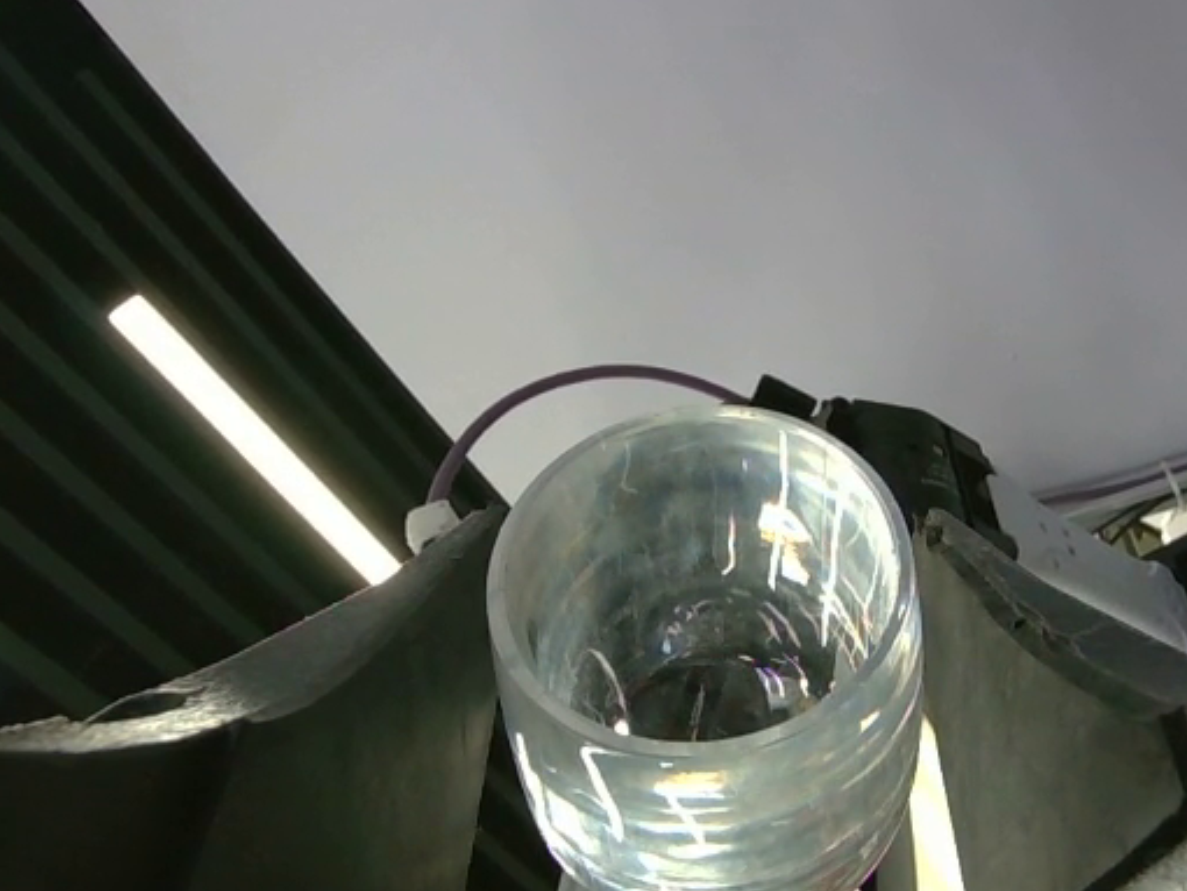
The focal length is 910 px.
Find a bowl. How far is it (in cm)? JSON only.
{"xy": [676, 575], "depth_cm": 17.4}
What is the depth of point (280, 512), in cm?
216.4
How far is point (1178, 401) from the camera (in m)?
0.758
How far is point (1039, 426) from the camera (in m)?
0.785
